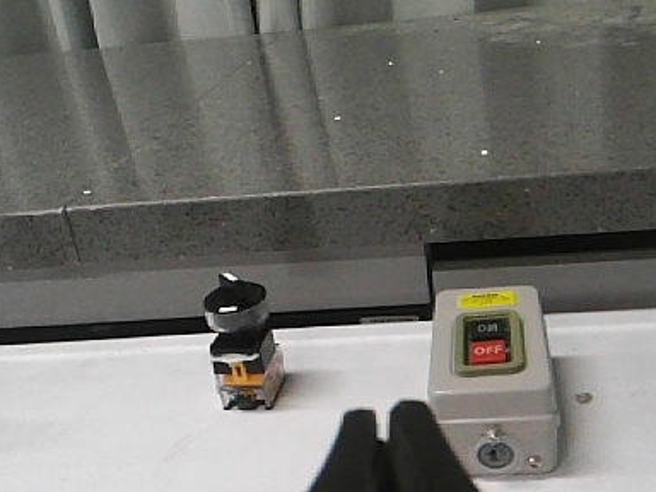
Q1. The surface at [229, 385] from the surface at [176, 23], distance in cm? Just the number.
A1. 78.4

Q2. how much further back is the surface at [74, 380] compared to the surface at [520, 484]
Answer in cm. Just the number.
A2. 15.0

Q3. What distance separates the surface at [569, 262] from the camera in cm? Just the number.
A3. 50.6

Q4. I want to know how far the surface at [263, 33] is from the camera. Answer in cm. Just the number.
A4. 110.1

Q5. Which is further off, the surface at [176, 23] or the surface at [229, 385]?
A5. surface at [176, 23]

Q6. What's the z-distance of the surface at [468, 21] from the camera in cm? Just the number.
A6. 99.1

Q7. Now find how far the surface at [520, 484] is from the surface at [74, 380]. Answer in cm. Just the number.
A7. 28.8

